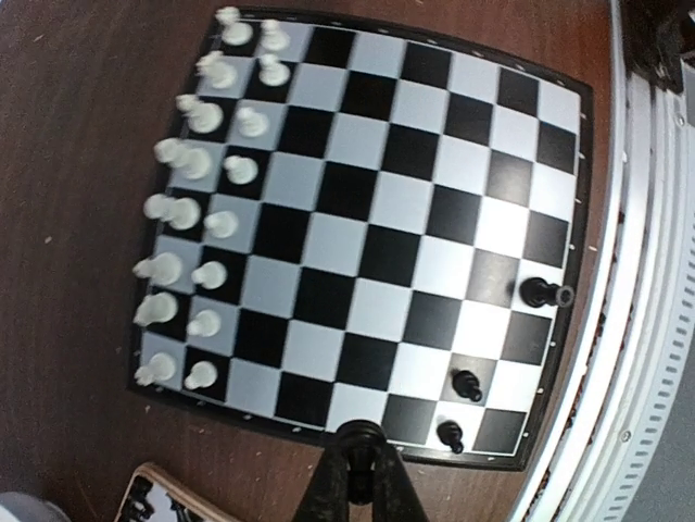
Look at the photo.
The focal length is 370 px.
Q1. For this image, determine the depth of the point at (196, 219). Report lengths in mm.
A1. Somewhere near 203 millimetres.

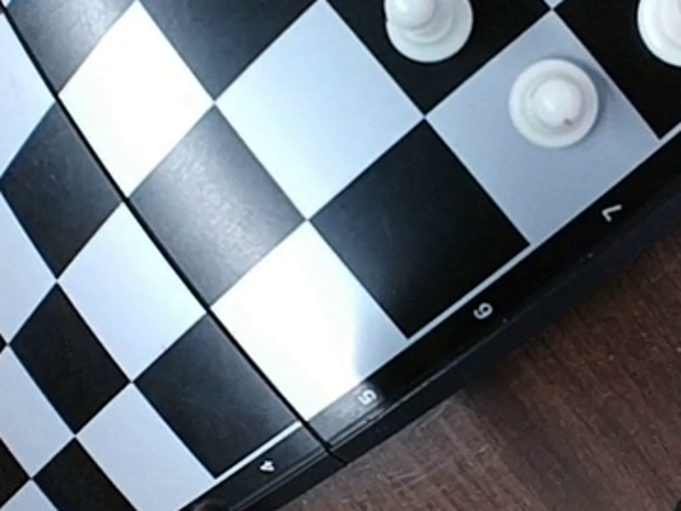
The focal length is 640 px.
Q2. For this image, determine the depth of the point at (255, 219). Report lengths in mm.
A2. Somewhere near 132 millimetres.

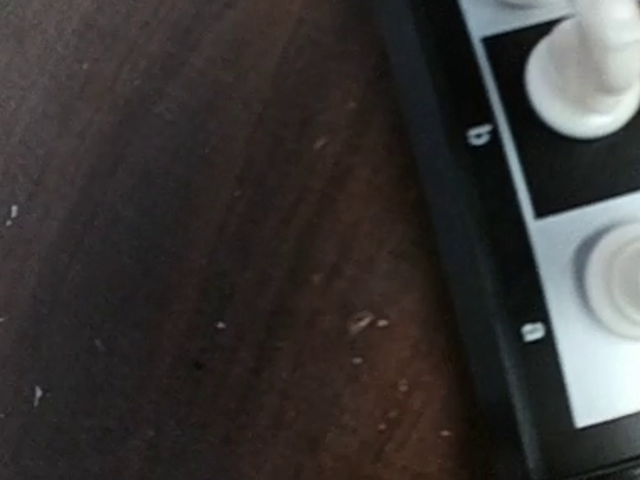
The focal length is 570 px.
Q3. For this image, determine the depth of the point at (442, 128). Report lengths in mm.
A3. Somewhere near 95 millimetres.

